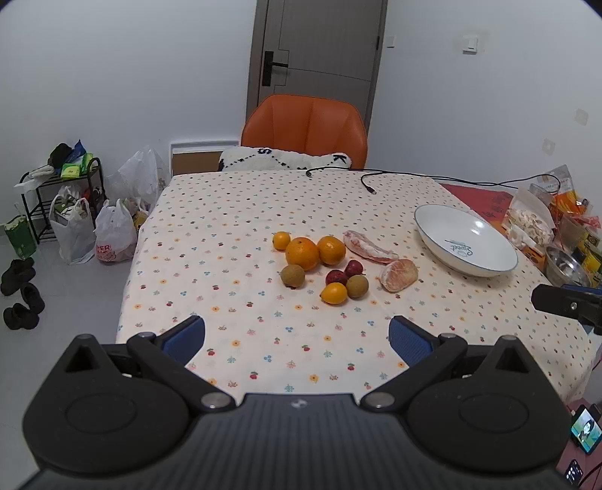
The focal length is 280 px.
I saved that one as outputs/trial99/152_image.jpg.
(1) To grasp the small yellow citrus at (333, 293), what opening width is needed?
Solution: 1.2 inches
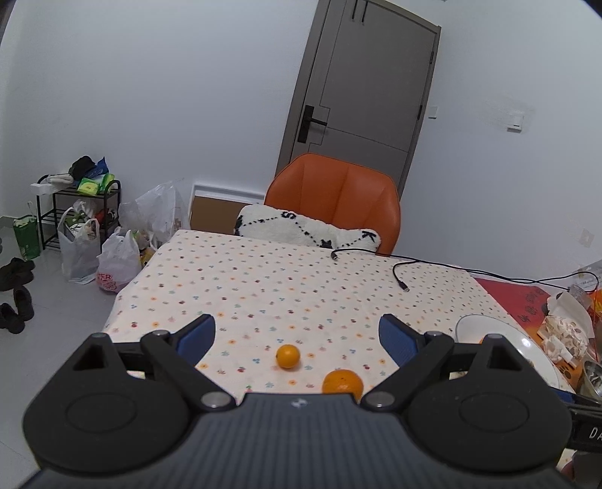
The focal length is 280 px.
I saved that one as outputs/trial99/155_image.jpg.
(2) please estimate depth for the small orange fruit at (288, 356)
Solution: 10.4 inches
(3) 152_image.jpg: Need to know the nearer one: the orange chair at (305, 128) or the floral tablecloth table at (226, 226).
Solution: The floral tablecloth table
